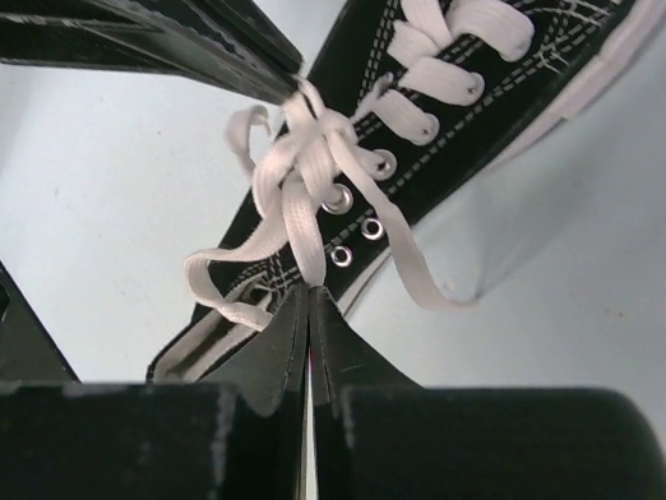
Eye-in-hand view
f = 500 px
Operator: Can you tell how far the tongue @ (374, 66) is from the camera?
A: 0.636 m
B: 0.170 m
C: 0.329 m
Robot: B
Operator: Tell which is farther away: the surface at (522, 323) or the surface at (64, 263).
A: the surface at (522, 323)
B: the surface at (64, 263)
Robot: B
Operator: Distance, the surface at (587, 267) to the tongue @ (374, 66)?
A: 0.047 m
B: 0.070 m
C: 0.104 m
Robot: C
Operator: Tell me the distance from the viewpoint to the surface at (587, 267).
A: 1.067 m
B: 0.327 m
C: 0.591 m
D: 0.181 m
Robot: D
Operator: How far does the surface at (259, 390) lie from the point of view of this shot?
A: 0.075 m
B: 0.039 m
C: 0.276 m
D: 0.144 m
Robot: A
